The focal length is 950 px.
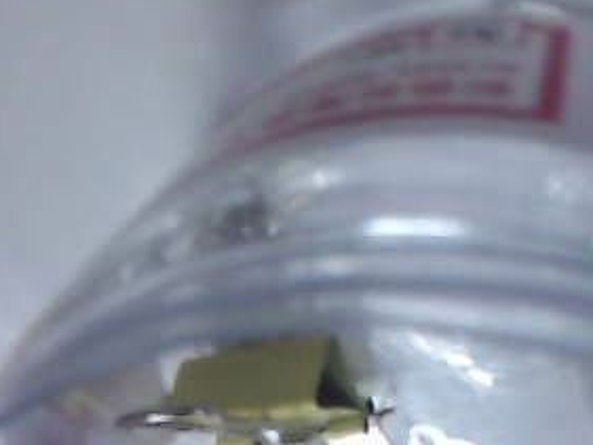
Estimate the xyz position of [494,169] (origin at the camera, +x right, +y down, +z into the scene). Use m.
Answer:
(0.021, -0.005, 0.098)

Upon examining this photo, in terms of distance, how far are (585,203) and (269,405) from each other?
0.189 ft

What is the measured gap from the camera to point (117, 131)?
13.8 cm

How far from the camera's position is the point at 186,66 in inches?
5.11

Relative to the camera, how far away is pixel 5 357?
0.163 meters

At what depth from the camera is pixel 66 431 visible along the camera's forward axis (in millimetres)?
160

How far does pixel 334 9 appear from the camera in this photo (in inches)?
4.71

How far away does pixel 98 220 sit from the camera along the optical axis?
147mm

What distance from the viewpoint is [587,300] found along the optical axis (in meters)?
0.097

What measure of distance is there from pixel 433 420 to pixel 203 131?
0.055m

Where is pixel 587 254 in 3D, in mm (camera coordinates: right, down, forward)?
(30, 3, 96)

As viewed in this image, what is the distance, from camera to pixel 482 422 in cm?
14.3

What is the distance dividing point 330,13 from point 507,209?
1.47 inches

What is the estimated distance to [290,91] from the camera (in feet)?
0.390

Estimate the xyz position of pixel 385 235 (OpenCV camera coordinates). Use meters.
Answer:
(0.010, 0.001, 0.107)
